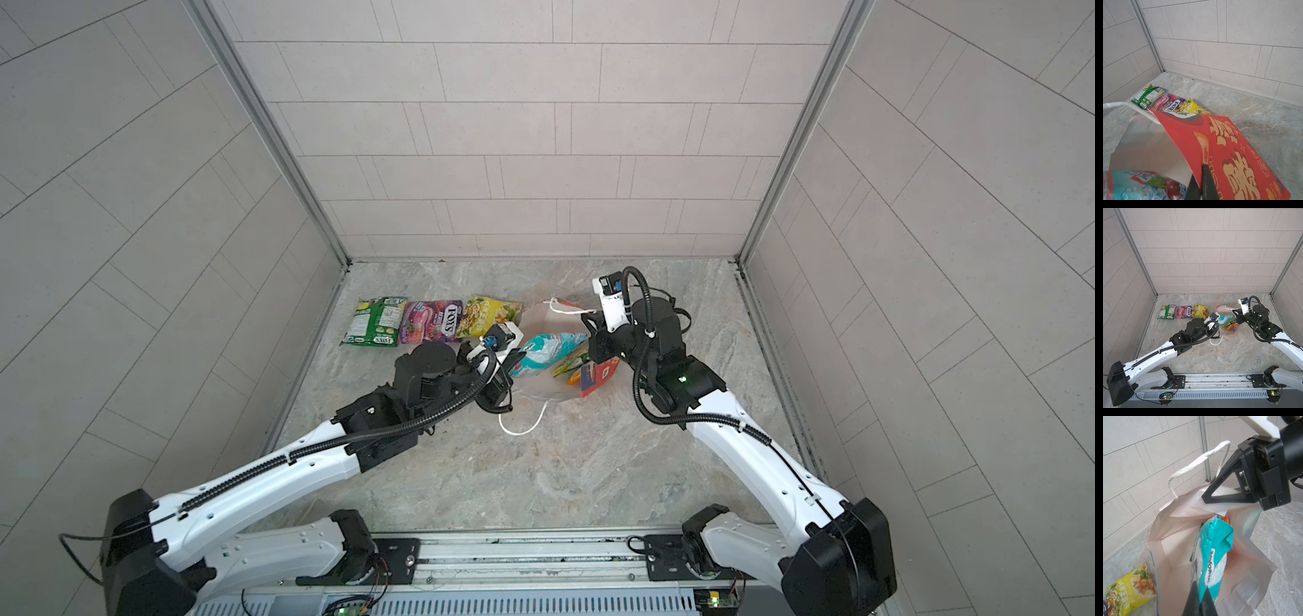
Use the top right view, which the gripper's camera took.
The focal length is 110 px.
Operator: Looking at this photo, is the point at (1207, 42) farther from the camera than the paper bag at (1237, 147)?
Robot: yep
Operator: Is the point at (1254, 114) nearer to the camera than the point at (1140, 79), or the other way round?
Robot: Weighing the point at (1140, 79) against the point at (1254, 114) for camera distance, the nearer is the point at (1254, 114).
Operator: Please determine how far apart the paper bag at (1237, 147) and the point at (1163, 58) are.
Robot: Straight-line distance, the paper bag at (1237, 147) to the point at (1163, 58): 31.5 inches.
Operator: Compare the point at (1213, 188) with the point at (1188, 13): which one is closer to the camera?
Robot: Comparing how far the point at (1213, 188) and the point at (1188, 13) are from the camera, the nearer is the point at (1213, 188).
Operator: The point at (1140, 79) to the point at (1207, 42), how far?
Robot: Between the point at (1140, 79) and the point at (1207, 42), the distance is 20.2 inches.
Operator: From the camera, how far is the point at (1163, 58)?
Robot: Relative to the camera, the point at (1163, 58) sits at a depth of 31.9 inches.
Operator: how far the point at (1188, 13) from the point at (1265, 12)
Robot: The straight-line distance between the point at (1188, 13) and the point at (1265, 12) is 12.3 inches.
